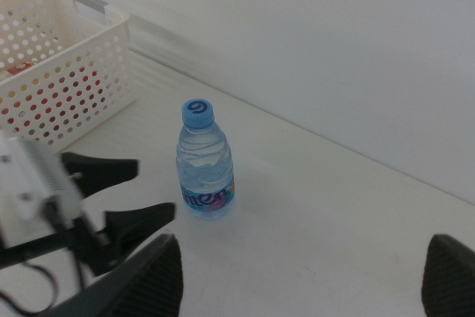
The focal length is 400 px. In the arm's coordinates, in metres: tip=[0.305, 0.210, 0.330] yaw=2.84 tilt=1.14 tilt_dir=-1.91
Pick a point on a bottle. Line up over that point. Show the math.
Bottle: pixel (204, 165)
Where the gripper would land: below the picture
Gap right in the picture ≈ -0.076 m
Gap up in the picture ≈ 0.241 m
Picture right, in the arm's axes = (cos(yaw), sin(yaw)) = (cos(2.84), sin(2.84)) = (-0.955, 0.297)
Picture up, in the arm's axes = (-sin(yaw), cos(yaw)) = (-0.297, -0.955)
Move = gap right * picture right + gap up * picture up = -0.076 * (-0.955, 0.297) + 0.241 * (-0.297, -0.955) = (0.001, -0.253) m
New position = tip + move = (0.305, 0.210) + (0.001, -0.253) = (0.306, -0.043) m
Length of the move = sqrt(0.001^2 + (-0.253)^2) = 0.253 m
Lined up to begin with (within 0.02 m)? 0.253 >= 0.02, so no
